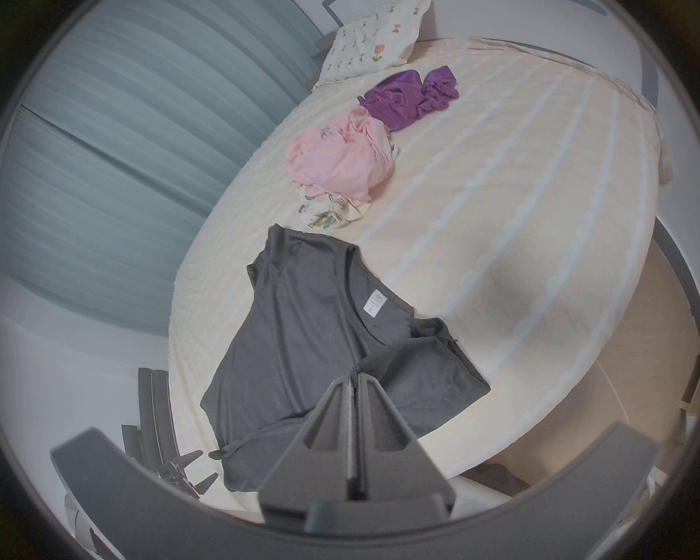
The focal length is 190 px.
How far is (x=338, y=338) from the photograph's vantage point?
0.834ft

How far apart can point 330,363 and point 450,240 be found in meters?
0.229

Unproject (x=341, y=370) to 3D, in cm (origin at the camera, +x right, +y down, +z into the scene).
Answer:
(-1.0, 12.1, 23.8)

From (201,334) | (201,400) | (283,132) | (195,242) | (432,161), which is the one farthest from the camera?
(195,242)

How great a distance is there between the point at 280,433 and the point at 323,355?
15.9 cm

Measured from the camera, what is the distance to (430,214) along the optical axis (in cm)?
24.1

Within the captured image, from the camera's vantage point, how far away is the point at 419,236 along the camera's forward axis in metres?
0.241

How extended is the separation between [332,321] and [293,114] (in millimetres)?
1168

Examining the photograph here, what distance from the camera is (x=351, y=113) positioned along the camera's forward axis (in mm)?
280

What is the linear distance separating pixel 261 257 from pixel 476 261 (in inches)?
16.66

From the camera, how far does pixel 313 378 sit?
0.256m

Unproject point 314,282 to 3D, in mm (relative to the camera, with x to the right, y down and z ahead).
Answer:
(-57, 3, 307)

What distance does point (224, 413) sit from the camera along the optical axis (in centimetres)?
32.7

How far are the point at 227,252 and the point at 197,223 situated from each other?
1168mm

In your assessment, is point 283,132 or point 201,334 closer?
point 201,334

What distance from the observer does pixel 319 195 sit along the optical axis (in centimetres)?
34.4

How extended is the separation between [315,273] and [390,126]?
1.128 ft

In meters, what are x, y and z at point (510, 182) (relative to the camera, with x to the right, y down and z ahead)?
(0.217, -0.132, 0.188)

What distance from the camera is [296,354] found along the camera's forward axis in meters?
0.287

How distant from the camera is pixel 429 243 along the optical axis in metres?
0.231

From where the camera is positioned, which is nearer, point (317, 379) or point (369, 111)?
point (317, 379)

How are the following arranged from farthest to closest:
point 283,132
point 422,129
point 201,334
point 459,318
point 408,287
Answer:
point 283,132, point 201,334, point 422,129, point 408,287, point 459,318

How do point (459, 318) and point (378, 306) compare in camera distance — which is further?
point (378, 306)
